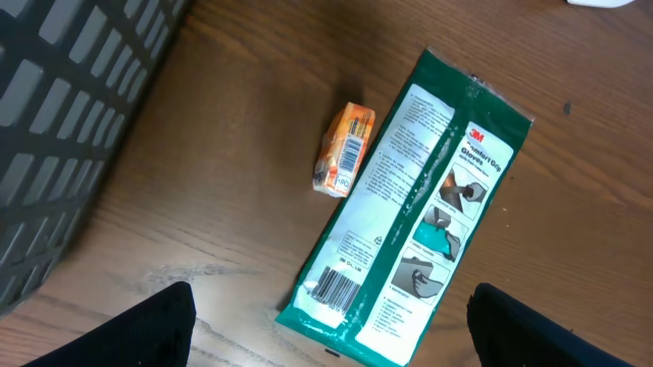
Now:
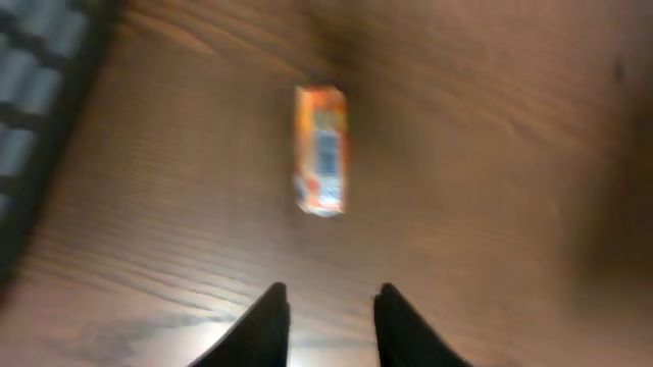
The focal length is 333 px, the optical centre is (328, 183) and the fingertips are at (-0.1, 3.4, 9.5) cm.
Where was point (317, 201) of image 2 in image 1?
[332, 184]
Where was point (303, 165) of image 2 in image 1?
[330, 155]
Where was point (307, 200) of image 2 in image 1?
[325, 181]
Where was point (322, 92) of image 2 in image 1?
[361, 108]
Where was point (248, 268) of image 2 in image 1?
[270, 234]
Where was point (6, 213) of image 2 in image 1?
[97, 176]
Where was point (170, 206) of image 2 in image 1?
[215, 182]
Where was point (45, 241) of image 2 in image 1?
[113, 198]
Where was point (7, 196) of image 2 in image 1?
[103, 162]
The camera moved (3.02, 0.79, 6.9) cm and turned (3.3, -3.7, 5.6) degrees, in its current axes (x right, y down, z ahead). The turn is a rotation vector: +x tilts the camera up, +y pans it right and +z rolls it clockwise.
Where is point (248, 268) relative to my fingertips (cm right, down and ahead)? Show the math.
Match in image 1: (270, 234)
Lens distortion: small
Without the rotation = (270, 234) rotated by (-3.3, 3.7, -5.6) degrees = (298, 258)
Disparity in x = 298 − 248 = 50 px
Pixels from centre = 298 − 328 = -30 px
Depth = (focal length × move right − pixels from centre × move ahead) / disparity = (333 × 3.02 − (-30) × 6.9) / 50 = (1005.66 − (-207)) / 50 = 1212.66 / 50 = 24.3 cm
Right of the camera = (x − centre x) × depth / focal length = (248 − 328) × 24.3 / 333 = -5.8 cm
Down from the camera = (y − centre y) × depth / focal length = (268 − 183) × 24.3 / 333 = 6.2 cm
From the fingertips = (right, down, depth) − fingertips = (-5.8, 6.2, 24.3) − (-0.1, 3.4, 9.5) = (-5.7, 2.8, 14.8) cm
Would the fingertips close on that exact spot? no
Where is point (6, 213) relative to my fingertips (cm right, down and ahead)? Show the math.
Match in image 1: (97, 176)
Lens distortion: small
Without the rotation = (97, 176) rotated by (-3.3, 3.7, -5.6) degrees = (128, 216)
Disparity in x = 128 − 6 = 122 px
Pixels from centre = 128 − 328 = -200 px
Depth = (focal length × move right − pixels from centre × move ahead) / disparity = (333 × 3.02 − (-200) × 6.9) / 122 = (1005.66 − (-1380)) / 122 = 2385.66 / 122 = 19.6 cm
Right of the camera ≈ -19.2 cm
Down from the camera ≈ 1.8 cm
From the fingertips = (right, down, depth) − fingertips = (-19.2, 1.8, 19.6) − (-0.1, 3.4, 9.5) = (-19.1, -1.6, 10.1) cm
Would the fingertips close on that exact spot? no
